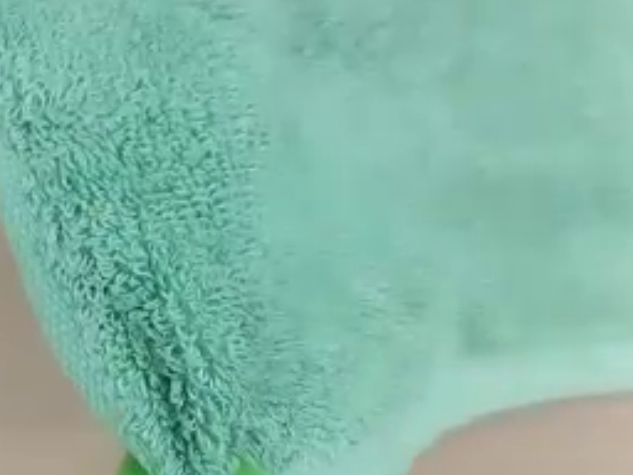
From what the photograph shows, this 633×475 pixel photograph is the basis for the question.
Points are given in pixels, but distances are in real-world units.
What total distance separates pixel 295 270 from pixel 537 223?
0.083 metres

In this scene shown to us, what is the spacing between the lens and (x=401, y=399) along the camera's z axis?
0.281m

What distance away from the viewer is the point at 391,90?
0.855 feet

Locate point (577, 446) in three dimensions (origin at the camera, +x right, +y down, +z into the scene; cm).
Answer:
(9.5, 7.3, 30.7)

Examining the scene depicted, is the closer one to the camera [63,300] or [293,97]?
[63,300]

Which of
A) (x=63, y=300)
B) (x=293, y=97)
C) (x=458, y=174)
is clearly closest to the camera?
(x=63, y=300)

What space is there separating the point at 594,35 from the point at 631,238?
68 mm

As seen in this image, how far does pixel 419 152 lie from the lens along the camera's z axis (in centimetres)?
26.8

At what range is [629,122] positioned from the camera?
0.283 meters

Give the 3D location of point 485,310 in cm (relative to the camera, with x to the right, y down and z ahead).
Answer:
(5.4, 2.3, 28.3)

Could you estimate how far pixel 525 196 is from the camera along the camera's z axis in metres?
0.280

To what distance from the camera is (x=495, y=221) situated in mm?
279

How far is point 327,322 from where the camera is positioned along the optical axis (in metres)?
0.263

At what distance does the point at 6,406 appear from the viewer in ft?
0.866

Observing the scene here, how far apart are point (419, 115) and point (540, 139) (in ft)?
0.138

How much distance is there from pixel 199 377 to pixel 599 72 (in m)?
0.194

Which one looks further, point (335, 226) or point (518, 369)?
point (518, 369)
